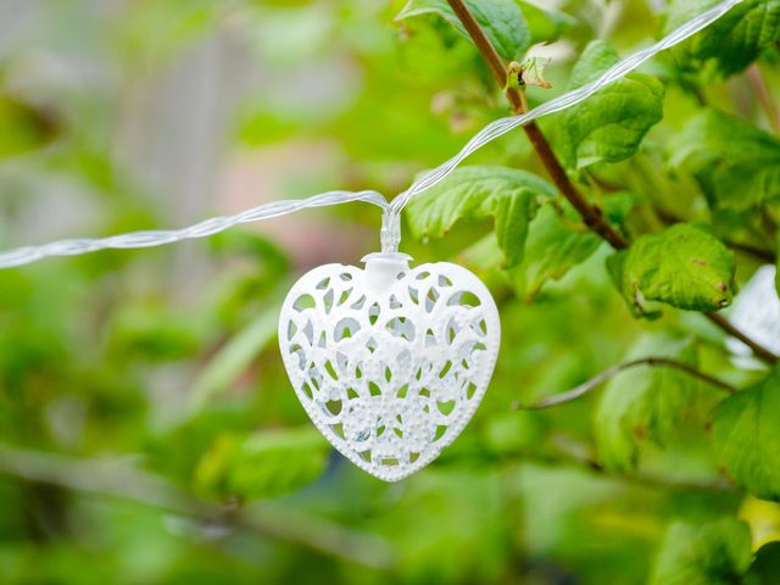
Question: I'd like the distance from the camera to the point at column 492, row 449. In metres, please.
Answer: 0.364

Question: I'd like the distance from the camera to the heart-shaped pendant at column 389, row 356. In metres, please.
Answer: 0.268

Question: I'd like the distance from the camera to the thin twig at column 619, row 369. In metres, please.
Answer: 0.306

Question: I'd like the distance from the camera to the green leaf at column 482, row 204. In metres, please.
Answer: 0.270

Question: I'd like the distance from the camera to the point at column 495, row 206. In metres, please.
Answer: 0.269

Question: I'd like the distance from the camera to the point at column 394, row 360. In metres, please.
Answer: 0.269

